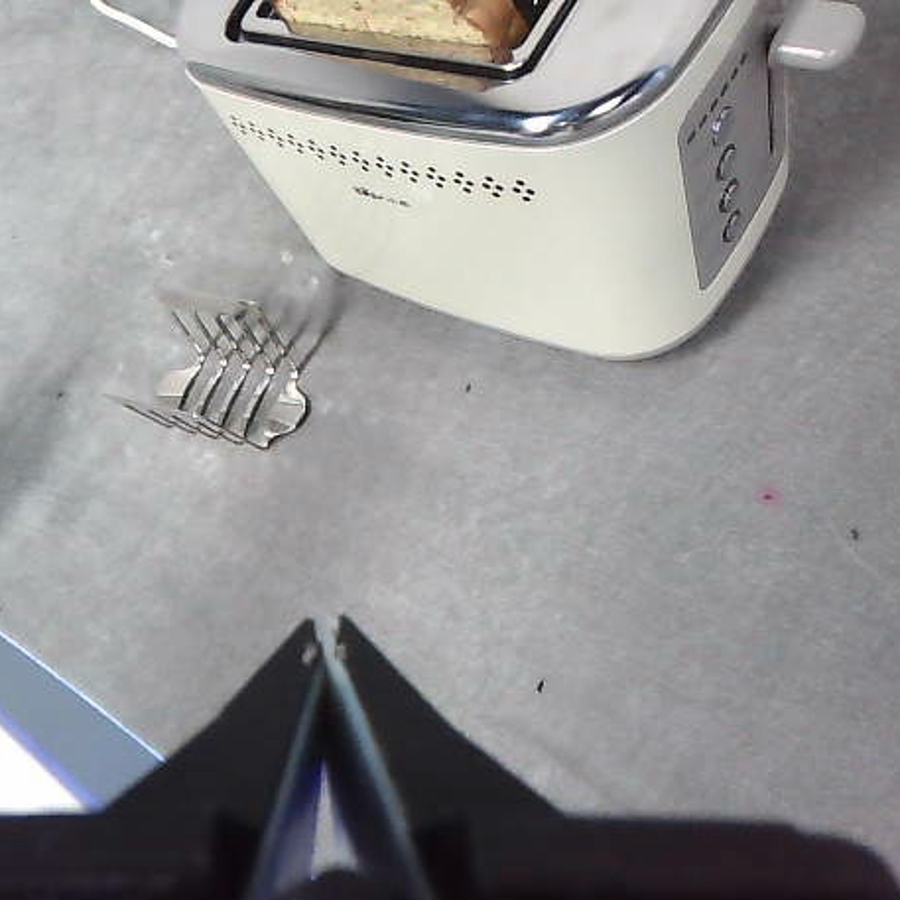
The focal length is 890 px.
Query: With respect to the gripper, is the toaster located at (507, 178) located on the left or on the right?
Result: right
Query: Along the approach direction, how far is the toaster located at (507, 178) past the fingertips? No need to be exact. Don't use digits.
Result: ten inches
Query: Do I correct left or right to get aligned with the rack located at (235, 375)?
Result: left
